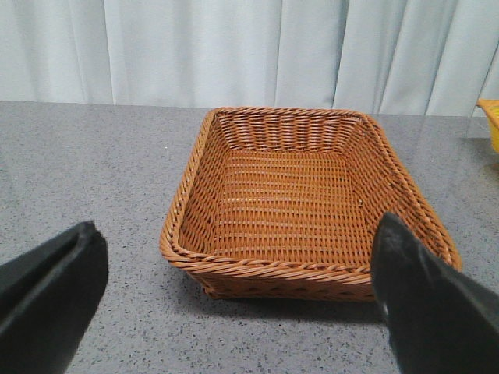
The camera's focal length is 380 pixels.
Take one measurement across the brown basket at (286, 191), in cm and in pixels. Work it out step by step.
Physical span ≈ 24.3 cm
Edges: (172, 201), (429, 206)
Apparent span = √((429 - 172)² + (206 - 201)²) = 257 px
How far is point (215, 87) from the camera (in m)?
0.746
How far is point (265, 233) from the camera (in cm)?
41.0
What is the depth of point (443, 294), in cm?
7.5
